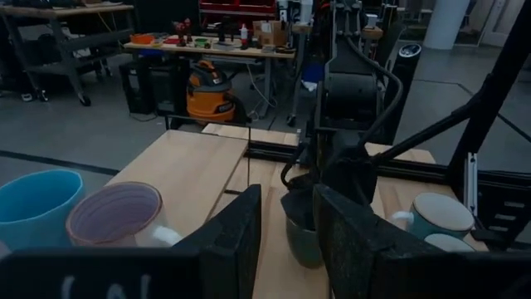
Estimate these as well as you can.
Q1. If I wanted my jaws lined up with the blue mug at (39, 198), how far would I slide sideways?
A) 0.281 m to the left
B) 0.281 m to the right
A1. A

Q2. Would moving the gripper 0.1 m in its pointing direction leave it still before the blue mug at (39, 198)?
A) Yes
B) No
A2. A

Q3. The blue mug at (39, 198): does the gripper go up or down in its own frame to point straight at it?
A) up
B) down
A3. B

